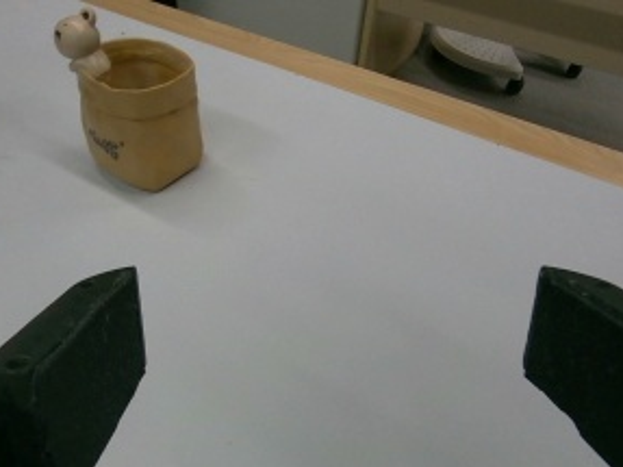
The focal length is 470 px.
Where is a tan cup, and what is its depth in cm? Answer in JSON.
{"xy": [142, 120], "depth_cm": 28.9}
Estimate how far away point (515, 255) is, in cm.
30.8
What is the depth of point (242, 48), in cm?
54.1
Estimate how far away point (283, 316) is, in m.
0.265
